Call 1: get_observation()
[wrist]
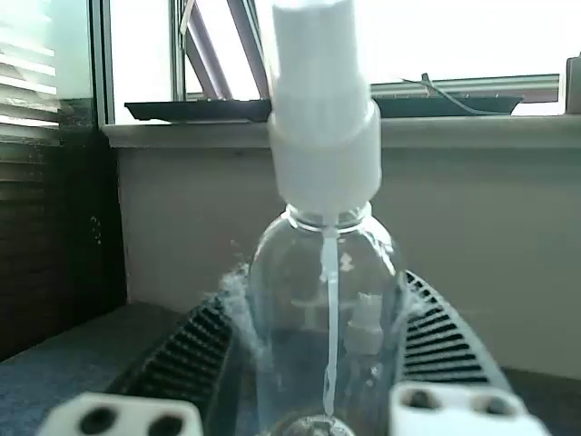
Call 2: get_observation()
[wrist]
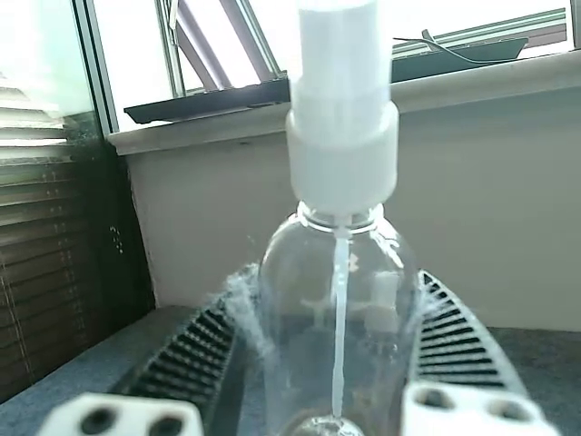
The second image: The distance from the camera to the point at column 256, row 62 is 0.946 m.
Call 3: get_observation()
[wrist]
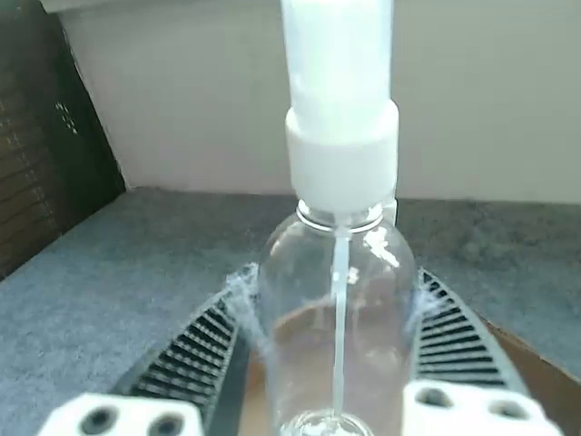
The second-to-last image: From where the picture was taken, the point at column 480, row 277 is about 0.439 m away.
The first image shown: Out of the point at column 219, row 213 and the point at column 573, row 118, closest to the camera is the point at column 573, row 118.
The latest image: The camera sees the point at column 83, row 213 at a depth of 0.569 m.
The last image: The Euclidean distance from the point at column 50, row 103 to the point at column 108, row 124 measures 0.073 m.
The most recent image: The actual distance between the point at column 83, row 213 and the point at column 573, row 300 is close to 0.564 m.
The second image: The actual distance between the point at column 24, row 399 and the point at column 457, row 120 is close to 0.540 m.
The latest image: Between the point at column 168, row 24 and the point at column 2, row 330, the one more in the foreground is the point at column 2, row 330.
